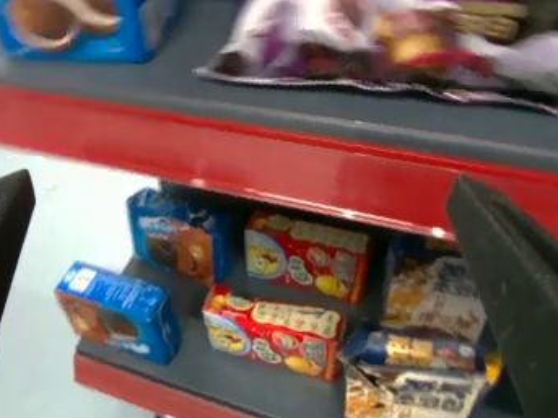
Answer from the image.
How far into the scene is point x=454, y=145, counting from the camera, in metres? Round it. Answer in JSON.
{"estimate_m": 0.26}
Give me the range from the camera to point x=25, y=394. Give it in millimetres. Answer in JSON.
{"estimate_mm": 1107}
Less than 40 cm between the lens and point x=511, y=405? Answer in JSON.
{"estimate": false}
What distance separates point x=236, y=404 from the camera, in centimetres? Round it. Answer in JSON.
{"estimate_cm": 56}
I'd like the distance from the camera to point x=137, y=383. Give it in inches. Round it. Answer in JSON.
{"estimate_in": 23}
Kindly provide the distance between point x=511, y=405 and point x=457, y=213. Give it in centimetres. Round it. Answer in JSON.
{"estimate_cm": 52}
